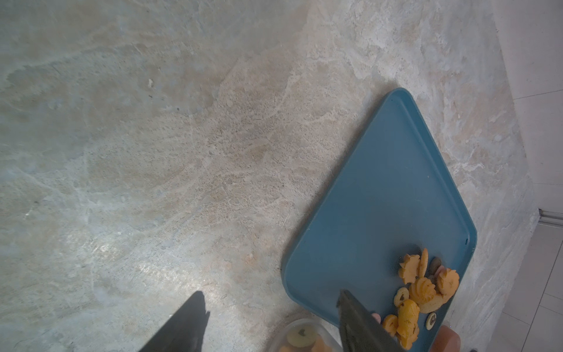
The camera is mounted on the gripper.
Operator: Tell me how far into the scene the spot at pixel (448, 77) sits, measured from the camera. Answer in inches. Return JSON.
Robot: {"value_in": 11.2}
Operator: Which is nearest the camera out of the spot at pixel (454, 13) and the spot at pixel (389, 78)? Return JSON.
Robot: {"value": "spot at pixel (389, 78)"}
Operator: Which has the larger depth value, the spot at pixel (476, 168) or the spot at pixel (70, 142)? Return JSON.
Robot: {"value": "spot at pixel (476, 168)"}
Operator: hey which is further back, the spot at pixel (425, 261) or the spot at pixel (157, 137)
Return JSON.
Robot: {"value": "spot at pixel (425, 261)"}
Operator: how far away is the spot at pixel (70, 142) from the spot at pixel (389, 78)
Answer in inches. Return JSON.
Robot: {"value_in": 11.9}
